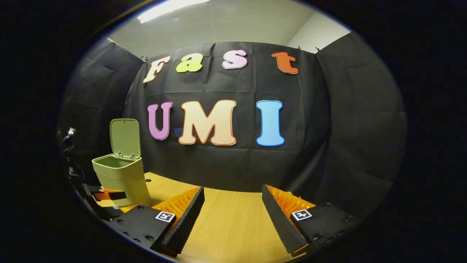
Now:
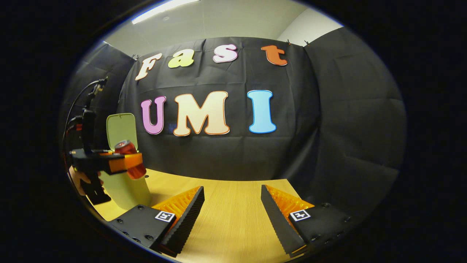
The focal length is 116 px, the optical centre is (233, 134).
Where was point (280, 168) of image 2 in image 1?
[285, 182]
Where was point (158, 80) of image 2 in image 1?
[166, 85]
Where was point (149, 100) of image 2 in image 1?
[156, 105]
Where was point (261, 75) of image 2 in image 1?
[271, 84]
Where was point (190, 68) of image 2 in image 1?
[198, 73]
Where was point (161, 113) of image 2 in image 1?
[167, 119]
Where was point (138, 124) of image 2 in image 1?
[144, 129]
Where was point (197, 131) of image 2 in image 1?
[202, 141]
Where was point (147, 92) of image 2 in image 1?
[154, 96]
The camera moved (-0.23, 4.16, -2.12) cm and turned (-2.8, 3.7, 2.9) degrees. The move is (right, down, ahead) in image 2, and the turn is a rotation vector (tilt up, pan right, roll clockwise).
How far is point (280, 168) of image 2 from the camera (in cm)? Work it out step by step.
Match in image 1: (285, 182)
Lens distortion: too large to triangulate
Depth by eye ≈ 71.2 cm
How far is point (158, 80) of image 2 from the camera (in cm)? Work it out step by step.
Match in image 1: (166, 85)
Lens distortion: too large to triangulate
Depth by eye ≈ 69.6 cm
